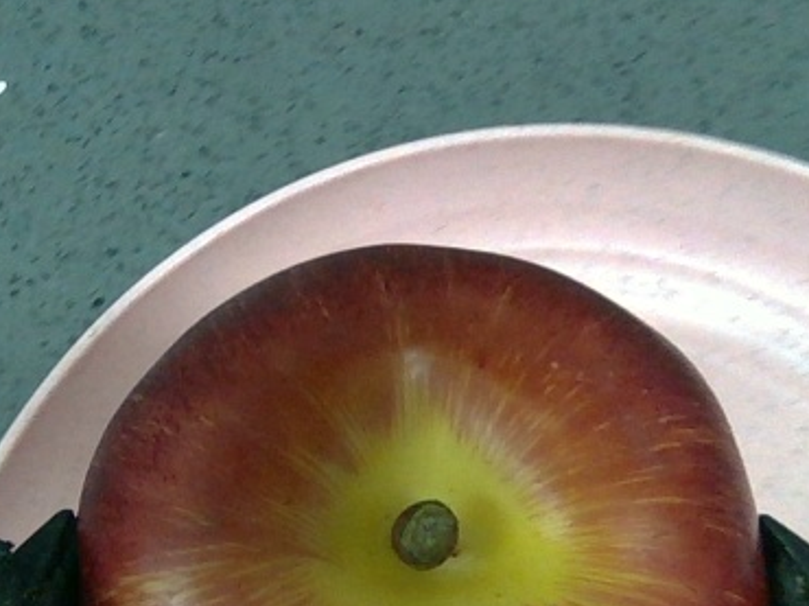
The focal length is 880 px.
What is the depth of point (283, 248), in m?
0.16
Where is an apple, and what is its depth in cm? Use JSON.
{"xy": [425, 585], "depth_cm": 7.9}
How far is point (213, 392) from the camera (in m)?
0.09
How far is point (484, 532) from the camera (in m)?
0.08
